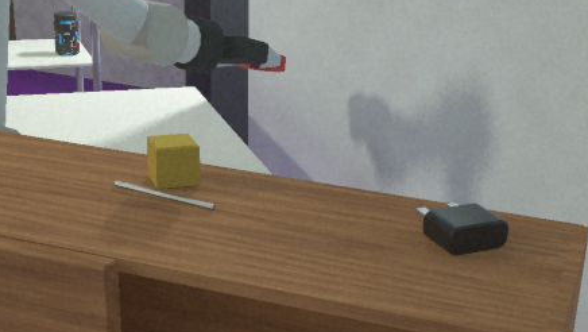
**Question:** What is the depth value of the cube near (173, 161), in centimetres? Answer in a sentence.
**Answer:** The camera sees the cube near (173, 161) at a depth of 62.0 centimetres.

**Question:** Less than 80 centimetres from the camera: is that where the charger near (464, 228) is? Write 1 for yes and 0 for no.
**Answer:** 1

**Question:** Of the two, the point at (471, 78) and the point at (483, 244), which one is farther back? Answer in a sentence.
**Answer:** Of the point at (471, 78) and the point at (483, 244), the one sitting further away is the point at (471, 78).

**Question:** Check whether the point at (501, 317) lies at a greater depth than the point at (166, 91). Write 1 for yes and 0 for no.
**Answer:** 0

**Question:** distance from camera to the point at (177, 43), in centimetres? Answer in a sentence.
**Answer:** In this image, the depth of the point at (177, 43) is roughly 118.9 centimetres.

